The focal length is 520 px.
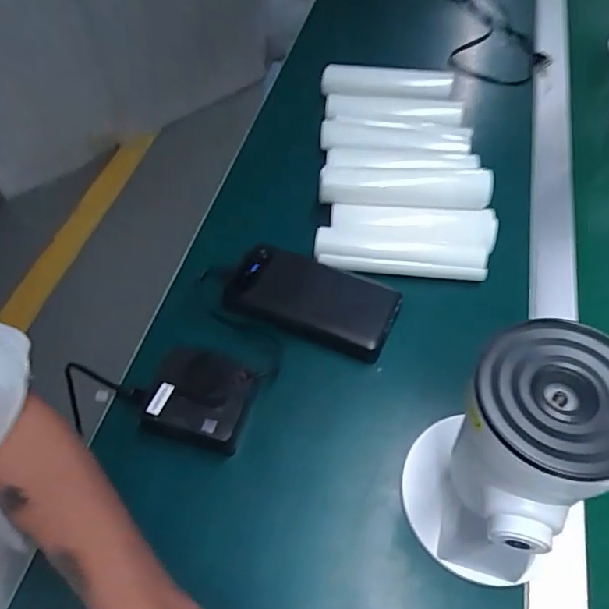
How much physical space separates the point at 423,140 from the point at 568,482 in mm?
445

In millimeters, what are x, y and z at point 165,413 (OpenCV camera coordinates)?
(-107, 84, 405)

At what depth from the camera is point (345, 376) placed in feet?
1.494

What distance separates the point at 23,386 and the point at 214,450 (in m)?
0.150

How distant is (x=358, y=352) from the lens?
46.5 centimetres

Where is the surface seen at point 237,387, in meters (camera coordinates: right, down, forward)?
(-0.053, 0.066, 0.413)

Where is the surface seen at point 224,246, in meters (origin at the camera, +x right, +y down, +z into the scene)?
(-0.086, -0.063, 0.563)

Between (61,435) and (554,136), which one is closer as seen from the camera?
(61,435)

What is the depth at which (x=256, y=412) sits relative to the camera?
17.13 inches

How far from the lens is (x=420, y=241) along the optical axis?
503mm

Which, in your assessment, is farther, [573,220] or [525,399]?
[573,220]

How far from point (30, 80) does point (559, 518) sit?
6.860 feet

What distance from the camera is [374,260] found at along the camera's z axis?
50.7cm

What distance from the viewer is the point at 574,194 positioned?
0.714 metres

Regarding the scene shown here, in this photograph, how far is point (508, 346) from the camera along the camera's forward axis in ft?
0.921

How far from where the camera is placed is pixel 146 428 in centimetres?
42.3

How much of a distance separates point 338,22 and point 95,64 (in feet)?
3.179

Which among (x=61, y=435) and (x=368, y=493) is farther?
(x=368, y=493)

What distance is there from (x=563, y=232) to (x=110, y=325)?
0.947 meters

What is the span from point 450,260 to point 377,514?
239 mm

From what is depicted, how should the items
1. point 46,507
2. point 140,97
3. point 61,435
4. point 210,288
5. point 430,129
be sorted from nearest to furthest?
1. point 46,507
2. point 61,435
3. point 210,288
4. point 430,129
5. point 140,97

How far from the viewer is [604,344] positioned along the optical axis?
0.869 feet

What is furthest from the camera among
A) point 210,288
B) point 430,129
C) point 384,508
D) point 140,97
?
point 140,97
